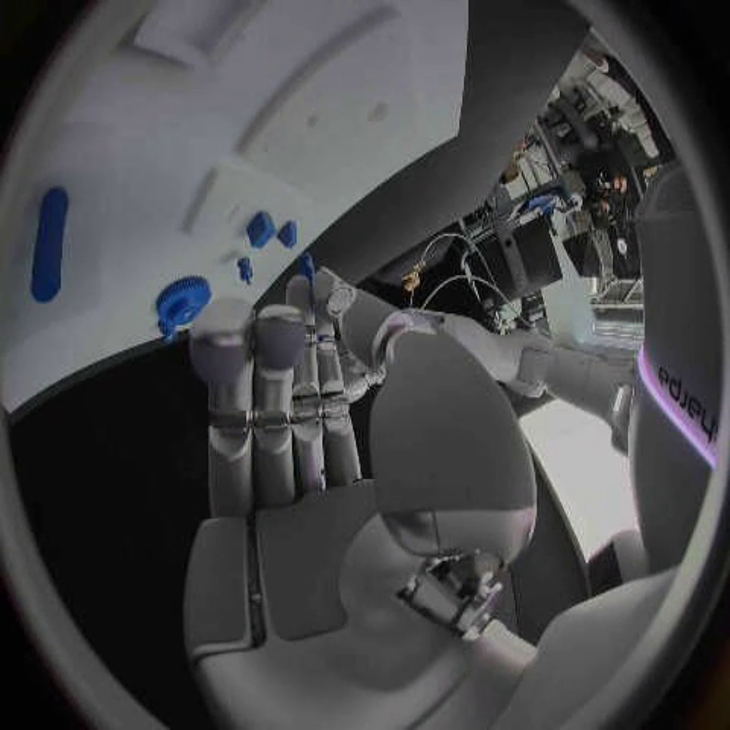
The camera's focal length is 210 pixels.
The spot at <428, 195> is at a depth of two hundred eighty-six millimetres.
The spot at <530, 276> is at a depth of eight hundred six millimetres.
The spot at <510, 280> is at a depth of eight hundred eighty-two millimetres.
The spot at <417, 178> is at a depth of two hundred twenty-six millimetres.
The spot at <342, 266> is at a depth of four hundred forty-five millimetres.
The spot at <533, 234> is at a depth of seven hundred thirty-four millimetres.
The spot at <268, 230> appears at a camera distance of one hundred forty-five millimetres.
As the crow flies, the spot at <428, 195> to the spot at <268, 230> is two hundred seventy-three millimetres.
